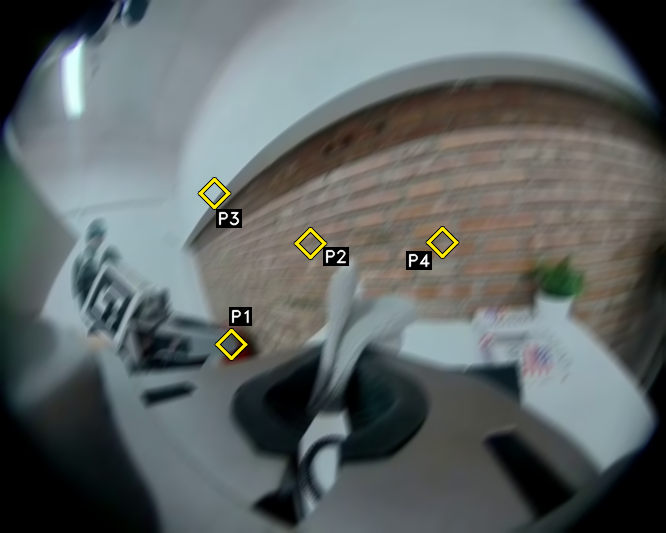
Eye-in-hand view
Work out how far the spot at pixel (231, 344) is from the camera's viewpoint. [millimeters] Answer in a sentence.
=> The range from the camera to the spot at pixel (231, 344) is 176 mm.
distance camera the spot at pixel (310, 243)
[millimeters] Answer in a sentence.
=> The range from the camera to the spot at pixel (310, 243) is 627 mm.
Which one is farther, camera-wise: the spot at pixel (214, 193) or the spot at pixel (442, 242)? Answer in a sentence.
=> Seen from the camera, of the spot at pixel (214, 193) and the spot at pixel (442, 242) the further one is the spot at pixel (214, 193).
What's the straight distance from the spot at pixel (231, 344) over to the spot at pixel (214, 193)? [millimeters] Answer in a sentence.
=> The real-world distance between the spot at pixel (231, 344) and the spot at pixel (214, 193) is approximately 967 mm.
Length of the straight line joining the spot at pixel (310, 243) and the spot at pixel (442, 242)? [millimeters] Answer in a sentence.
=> The segment joining the spot at pixel (310, 243) and the spot at pixel (442, 242) has a length of 465 mm.
